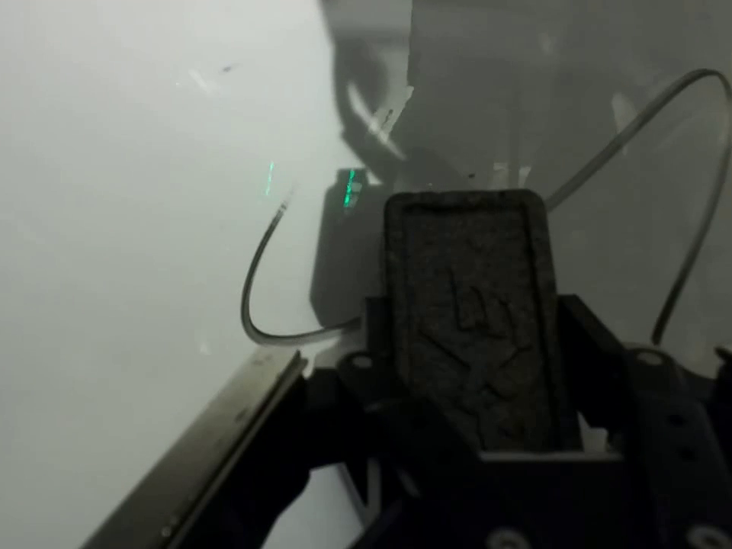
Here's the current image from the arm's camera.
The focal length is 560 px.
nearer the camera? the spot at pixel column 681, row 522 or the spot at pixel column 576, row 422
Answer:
The spot at pixel column 681, row 522
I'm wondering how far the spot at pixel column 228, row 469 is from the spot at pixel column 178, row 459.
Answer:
About 0.009m
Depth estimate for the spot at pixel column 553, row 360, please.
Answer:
About 0.146m
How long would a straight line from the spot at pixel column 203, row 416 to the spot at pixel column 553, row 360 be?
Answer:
About 0.090m
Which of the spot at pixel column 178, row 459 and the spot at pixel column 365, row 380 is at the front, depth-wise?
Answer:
The spot at pixel column 178, row 459
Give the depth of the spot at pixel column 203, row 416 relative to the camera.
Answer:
About 0.104m
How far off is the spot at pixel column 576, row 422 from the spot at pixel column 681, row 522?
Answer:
About 0.069m
